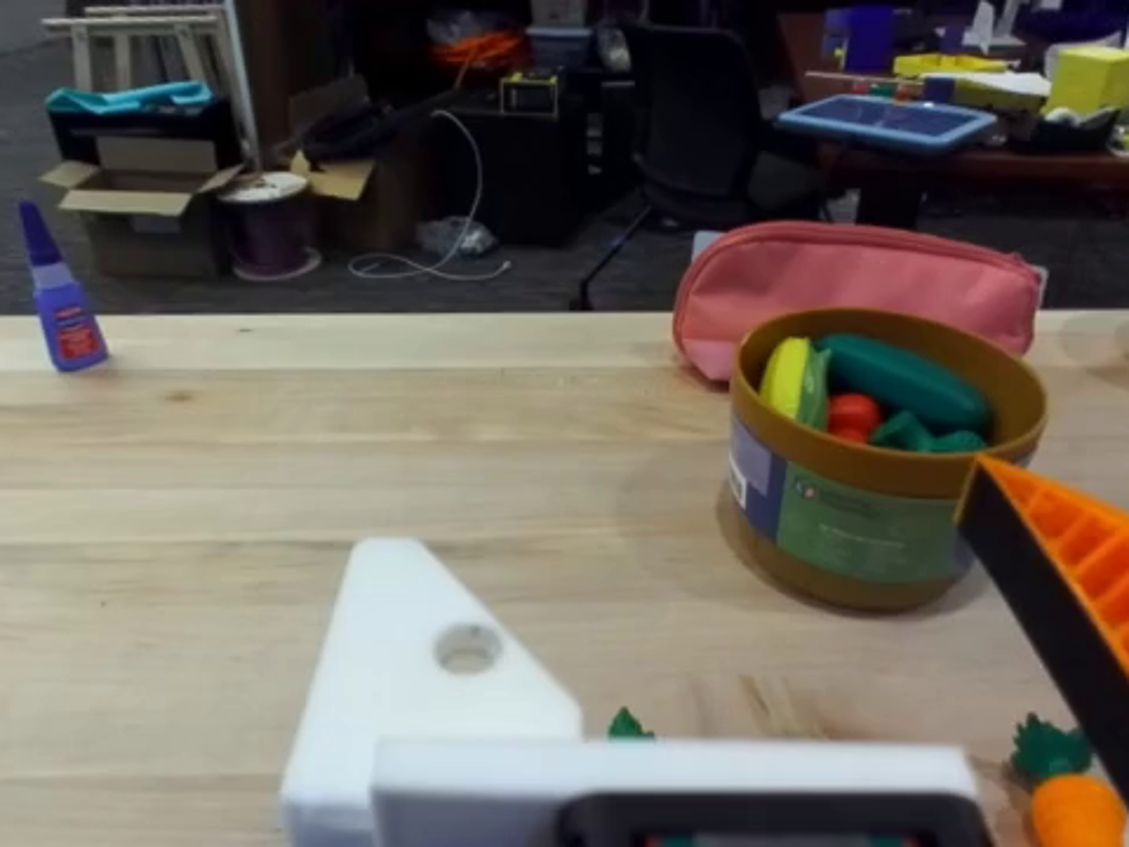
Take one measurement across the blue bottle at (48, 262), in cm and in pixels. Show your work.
True size ≈ 11.4 cm
Opposite edges: (28, 201), (83, 369)
Apparent size = √((83 − 28)² + (369 − 201)²) = 177 px
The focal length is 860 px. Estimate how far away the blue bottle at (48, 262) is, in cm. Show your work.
Depth = focal length × true size ÷ apparent size = 860 × 11.4 ÷ 177 = 55.4 cm
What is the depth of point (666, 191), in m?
2.266
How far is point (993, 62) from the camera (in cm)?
188.8
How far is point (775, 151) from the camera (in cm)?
209.7
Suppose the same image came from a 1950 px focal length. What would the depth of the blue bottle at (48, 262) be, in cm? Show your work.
Depth = focal length × true size ÷ apparent size = 1950 × 11.4 ÷ 177 = 125.6 cm
